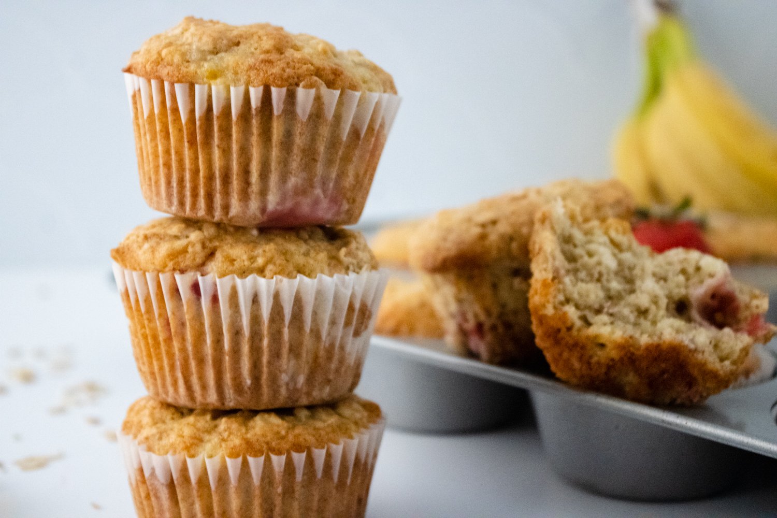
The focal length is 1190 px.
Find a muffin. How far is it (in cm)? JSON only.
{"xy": [246, 311], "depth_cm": 29.8}
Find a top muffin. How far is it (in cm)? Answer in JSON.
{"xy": [253, 58], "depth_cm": 29.3}
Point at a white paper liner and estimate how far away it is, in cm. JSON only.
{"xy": [257, 150], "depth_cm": 29.8}
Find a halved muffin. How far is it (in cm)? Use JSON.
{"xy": [636, 311], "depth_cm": 32.2}
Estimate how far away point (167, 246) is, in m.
0.302
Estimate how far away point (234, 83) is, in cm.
29.2
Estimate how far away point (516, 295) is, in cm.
35.4
